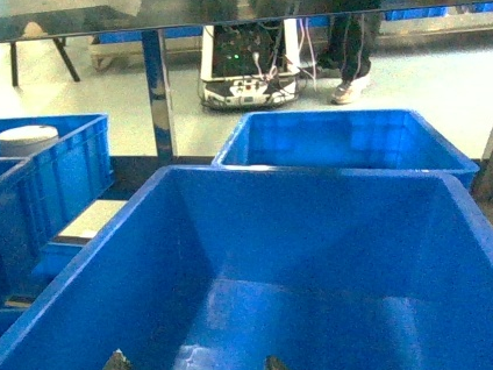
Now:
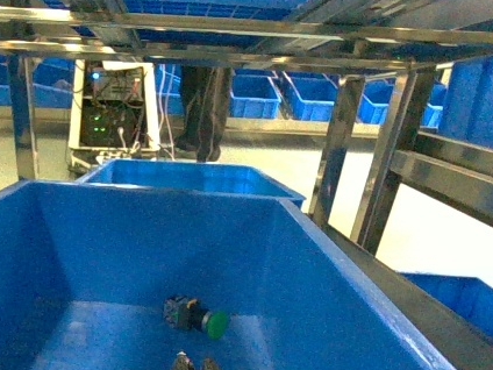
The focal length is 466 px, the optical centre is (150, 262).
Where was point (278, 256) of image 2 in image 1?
[439, 243]
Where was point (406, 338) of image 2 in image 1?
out of view
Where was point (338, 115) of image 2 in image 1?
out of view
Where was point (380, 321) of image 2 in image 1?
out of view
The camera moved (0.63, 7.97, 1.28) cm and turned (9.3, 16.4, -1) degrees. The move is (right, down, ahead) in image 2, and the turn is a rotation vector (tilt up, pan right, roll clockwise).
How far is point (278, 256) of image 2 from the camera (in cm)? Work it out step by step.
Match in image 1: (439, 243)
Lens distortion: small
With the camera's turn undone = (439, 243) rotated by (-9.3, -16.4, 1) degrees = (279, 321)
Parallax in y = 321 − 256 = 65 px
Pixels from centre = 321 − 262 = 59 px
Depth = (focal length × move down − pixels from centre × move ahead) / parallax = (466 × 7.97 − 59 × 1.28) / 65 = (3714.02 − 75.52) / 65 = 3638.5 / 65 = 56.0 cm
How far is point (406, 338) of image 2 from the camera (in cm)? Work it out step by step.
Match in image 1: out of view, so can't triangulate
Depth ≈ 25.7 cm
